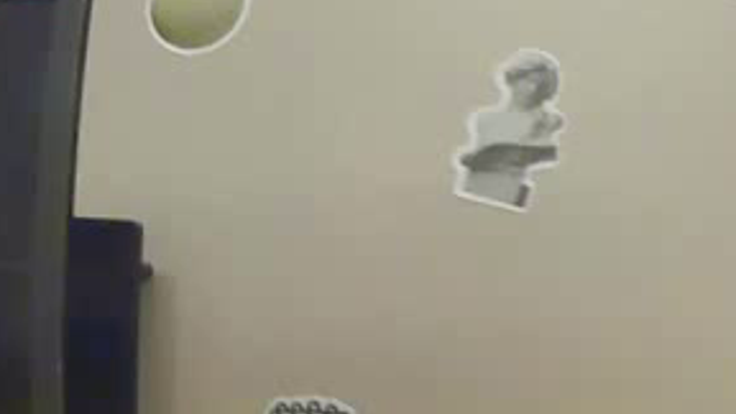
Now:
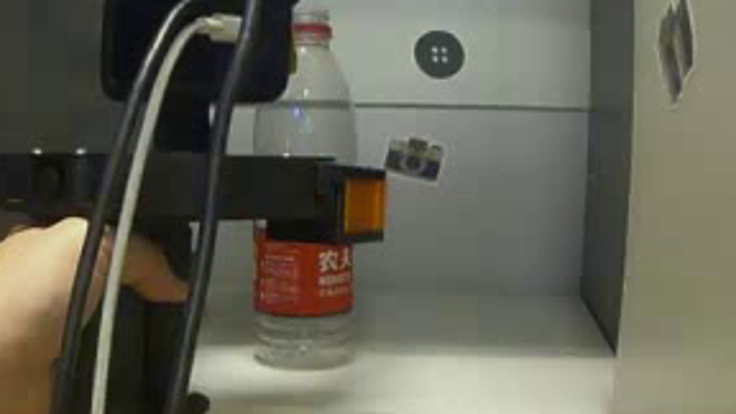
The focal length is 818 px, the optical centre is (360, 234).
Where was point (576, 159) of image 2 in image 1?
hidden
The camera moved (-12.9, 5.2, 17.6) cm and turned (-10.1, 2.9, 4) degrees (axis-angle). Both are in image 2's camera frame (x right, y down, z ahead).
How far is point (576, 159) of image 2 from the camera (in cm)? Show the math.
In image 1: hidden, so can't triangulate
Depth ≈ 62.9 cm
